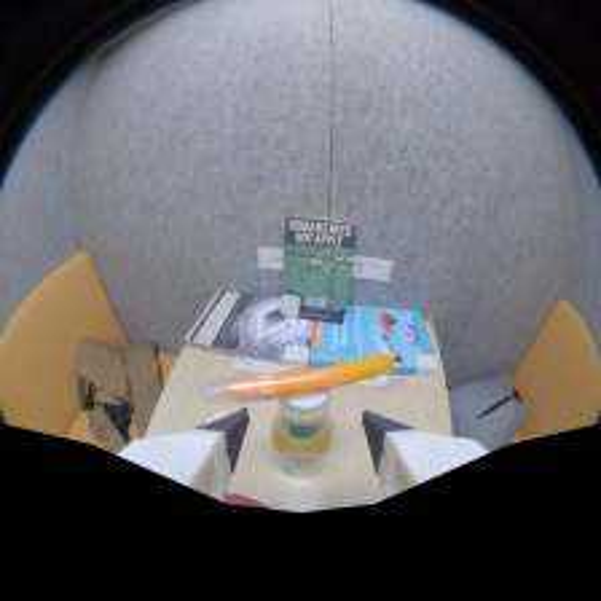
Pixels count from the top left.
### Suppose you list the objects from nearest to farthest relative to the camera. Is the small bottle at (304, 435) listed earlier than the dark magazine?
yes

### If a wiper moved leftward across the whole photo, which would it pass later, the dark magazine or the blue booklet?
the dark magazine

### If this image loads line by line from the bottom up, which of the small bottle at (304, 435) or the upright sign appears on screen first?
the small bottle

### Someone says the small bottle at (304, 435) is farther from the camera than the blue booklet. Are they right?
no

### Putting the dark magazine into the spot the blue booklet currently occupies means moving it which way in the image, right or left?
right

